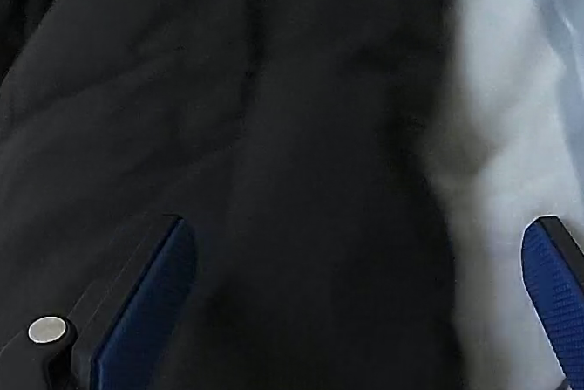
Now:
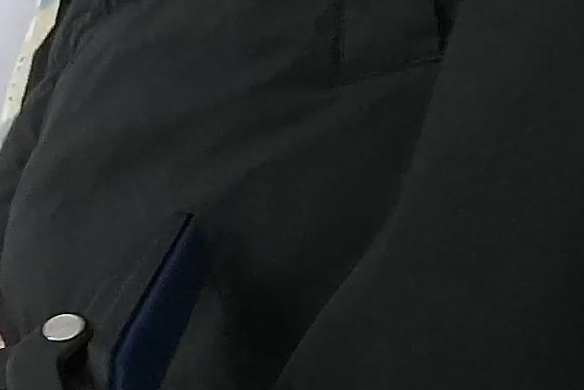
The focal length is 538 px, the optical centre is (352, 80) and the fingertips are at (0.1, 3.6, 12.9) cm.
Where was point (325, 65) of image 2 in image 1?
[172, 151]
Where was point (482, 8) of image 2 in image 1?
[273, 91]
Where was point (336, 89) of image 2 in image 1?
[182, 168]
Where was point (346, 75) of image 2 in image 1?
[188, 156]
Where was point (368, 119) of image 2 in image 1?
[197, 195]
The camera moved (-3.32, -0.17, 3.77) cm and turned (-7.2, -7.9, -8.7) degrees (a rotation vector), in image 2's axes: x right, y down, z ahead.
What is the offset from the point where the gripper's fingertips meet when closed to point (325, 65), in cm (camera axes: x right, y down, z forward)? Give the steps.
Same point in image 1: (172, 151)
Lens distortion: too large to triangulate
Depth ~ 15.4 cm
Right of the camera = (x - centre x) * depth / focal length = (325 - 352) * 15.4 / 538 = -0.8 cm
Down from the camera = (y - centre y) * depth / focal length = (65 - 80) * 15.4 / 538 = -0.4 cm
Offset = (right, down, depth) - fingertips = (-0.8, -0.4, 15.4) - (0.1, 3.6, 12.9) = (-0.9, -4.0, 2.5) cm
Between the fingers? no
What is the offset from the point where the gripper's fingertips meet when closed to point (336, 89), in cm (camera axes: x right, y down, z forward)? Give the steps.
Same point in image 1: (182, 168)
Lens distortion: too large to triangulate
Depth ~ 14.6 cm
Right of the camera = (x - centre x) * depth / focal length = (336 - 352) * 14.6 / 538 = -0.4 cm
Down from the camera = (y - centre y) * depth / focal length = (89 - 80) * 14.6 / 538 = 0.2 cm
Offset = (right, down, depth) - fingertips = (-0.4, 0.2, 14.6) - (0.1, 3.6, 12.9) = (-0.5, -3.4, 1.7) cm
Between the fingers? no
